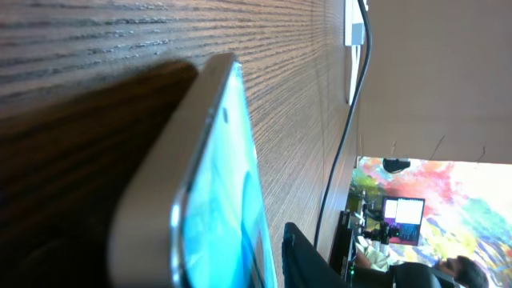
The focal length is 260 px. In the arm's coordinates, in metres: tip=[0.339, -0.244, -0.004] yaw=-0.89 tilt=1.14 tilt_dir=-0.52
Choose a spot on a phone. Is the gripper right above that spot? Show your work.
Phone: pixel (189, 239)
Going straight down, the gripper lands at: (220, 228)
Error right in the picture ≈ -0.042 m
Error up in the picture ≈ 0.020 m (measured parallel to the ground, though from here the point appears below the landing spot)
Picture right, in the arm's axes = (cos(yaw), sin(yaw)) = (cos(-0.89), sin(-0.89)) = (0.629, -0.777)
Picture up, in the arm's axes = (-sin(yaw), cos(yaw)) = (0.777, 0.629)
Move = error right * picture right + error up * picture up = -0.042 * (0.629, -0.777) + 0.020 * (0.777, 0.629) = (-0.011, 0.045) m
Goal = tip + move = (0.339, -0.244) + (-0.011, 0.045) = (0.328, -0.199) m
Distance to move = sqrt((-0.011)^2 + 0.045^2) = 0.046 m
Lined up (within 0.02 m)? 0.046 >= 0.02, so no
